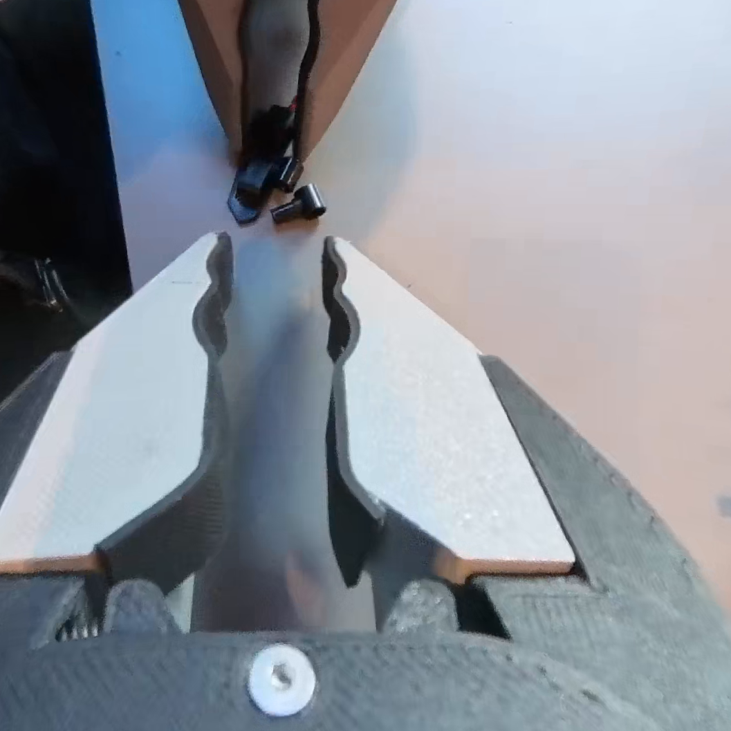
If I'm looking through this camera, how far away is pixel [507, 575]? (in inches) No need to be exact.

Depth: 3 in.

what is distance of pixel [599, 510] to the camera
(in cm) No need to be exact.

Approximately 8 cm.

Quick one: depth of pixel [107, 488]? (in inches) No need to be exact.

It's roughly 3 in from the lens.

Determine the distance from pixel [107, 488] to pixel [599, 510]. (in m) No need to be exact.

Somewhere around 0.06 m.

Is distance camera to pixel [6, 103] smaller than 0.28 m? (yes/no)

Yes

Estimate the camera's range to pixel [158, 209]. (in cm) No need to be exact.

Close to 16 cm.

